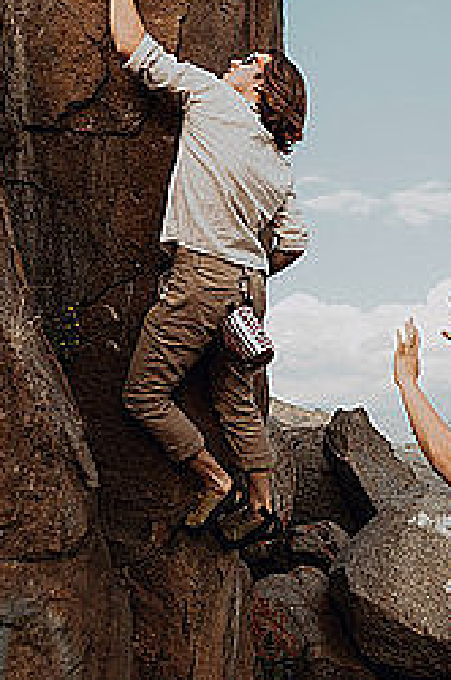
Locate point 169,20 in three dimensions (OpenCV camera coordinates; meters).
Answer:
(-0.24, -1.36, 5.76)

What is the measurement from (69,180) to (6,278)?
152cm

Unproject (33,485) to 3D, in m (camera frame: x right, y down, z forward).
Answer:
(-0.60, 0.45, 4.16)

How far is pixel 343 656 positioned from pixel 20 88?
13.8 ft

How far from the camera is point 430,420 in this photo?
4177 mm

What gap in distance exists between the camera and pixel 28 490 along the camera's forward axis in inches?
163

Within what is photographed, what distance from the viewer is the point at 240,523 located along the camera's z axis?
593 centimetres

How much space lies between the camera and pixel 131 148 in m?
5.75

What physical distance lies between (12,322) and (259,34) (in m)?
2.55

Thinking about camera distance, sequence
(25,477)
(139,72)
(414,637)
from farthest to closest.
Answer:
(414,637)
(139,72)
(25,477)

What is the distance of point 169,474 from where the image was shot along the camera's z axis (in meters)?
5.78

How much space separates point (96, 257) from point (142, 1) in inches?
43.5

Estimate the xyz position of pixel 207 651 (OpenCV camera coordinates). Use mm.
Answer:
(-78, 1382, 5890)

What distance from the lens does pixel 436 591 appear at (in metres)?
7.90

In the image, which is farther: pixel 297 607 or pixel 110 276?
pixel 297 607

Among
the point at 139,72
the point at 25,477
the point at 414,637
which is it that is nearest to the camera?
the point at 25,477

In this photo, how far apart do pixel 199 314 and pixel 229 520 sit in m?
1.00

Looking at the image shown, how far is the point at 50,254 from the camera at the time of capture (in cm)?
583

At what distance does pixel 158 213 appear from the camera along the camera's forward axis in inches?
228

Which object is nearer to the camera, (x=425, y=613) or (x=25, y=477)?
(x=25, y=477)

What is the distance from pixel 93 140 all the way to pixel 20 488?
2.11 metres

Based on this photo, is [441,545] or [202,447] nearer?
[202,447]

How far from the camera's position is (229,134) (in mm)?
5500
